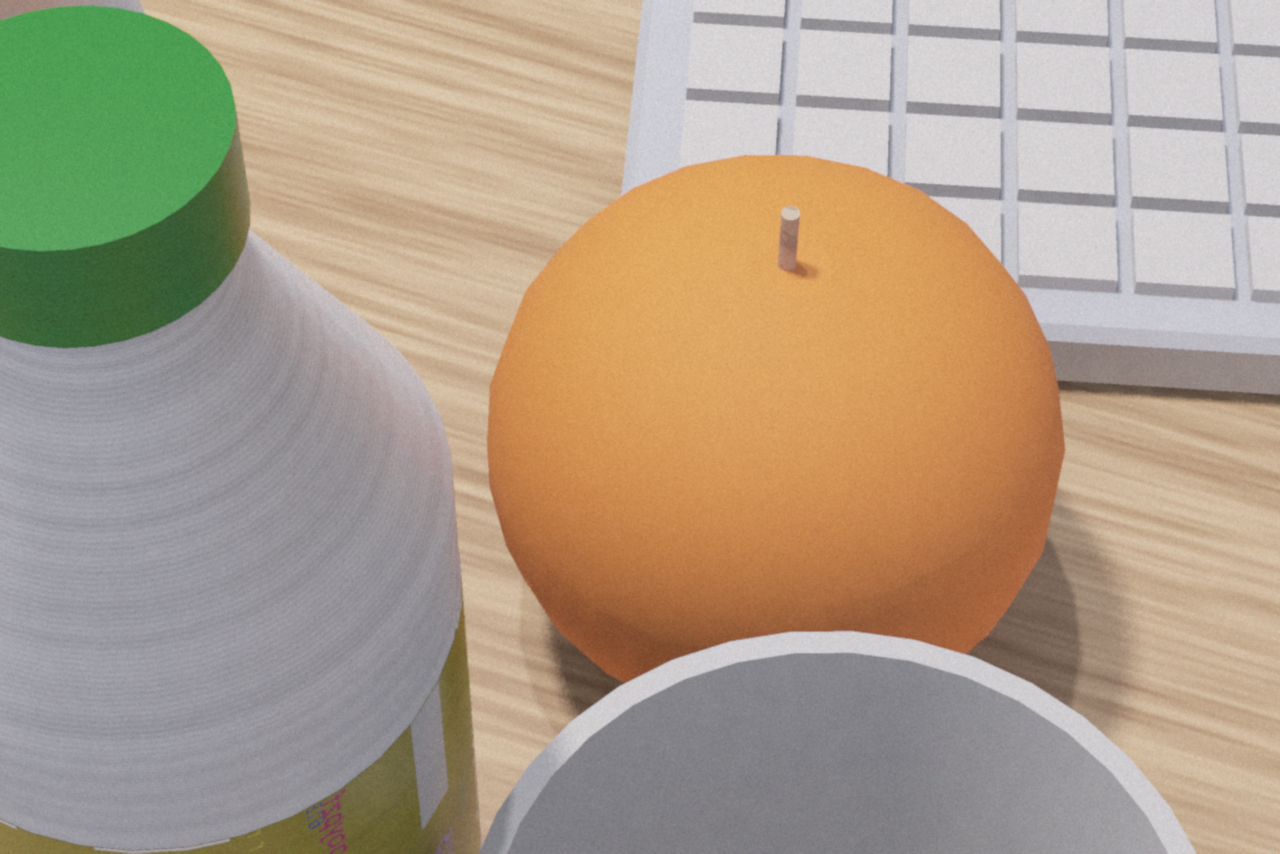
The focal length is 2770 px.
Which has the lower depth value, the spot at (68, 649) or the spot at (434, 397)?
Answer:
the spot at (68, 649)
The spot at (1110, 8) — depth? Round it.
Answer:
~19 inches
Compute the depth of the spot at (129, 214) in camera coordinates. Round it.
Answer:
~9 inches
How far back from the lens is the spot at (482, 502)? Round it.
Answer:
~17 inches
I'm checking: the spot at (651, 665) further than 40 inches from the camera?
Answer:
nope
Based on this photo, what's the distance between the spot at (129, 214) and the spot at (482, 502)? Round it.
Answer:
~8 inches
